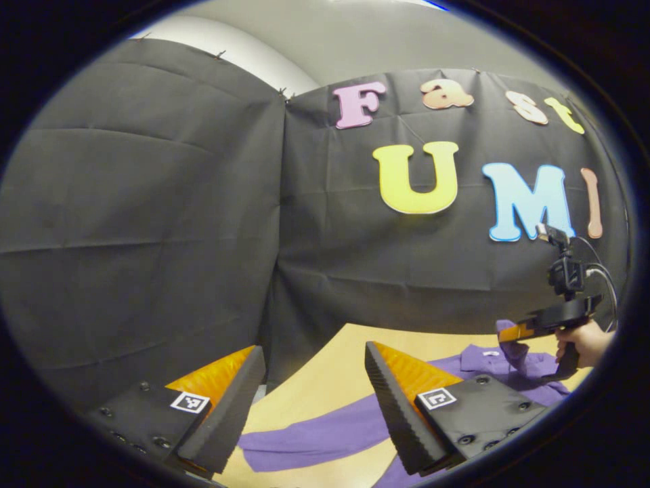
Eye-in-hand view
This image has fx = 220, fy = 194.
(1) distance from camera to pixel (478, 205) (millimeters)? A rough figure will do.
Solution: 654
(2) distance from camera to pixel (442, 161) (millimeters)? A rough figure will do.
Solution: 743
(3) distance from camera to pixel (185, 181) (millimeters)? A rough figure will do.
Solution: 690
(4) distance from camera to pixel (222, 200) (millimeters)? A rough figure will do.
Solution: 852
(5) distance from camera to pixel (418, 296) (millimeters)? A rough figure will do.
Solution: 737
(6) distance from camera to pixel (135, 324) (millimeters)? A rough figure will do.
Solution: 455
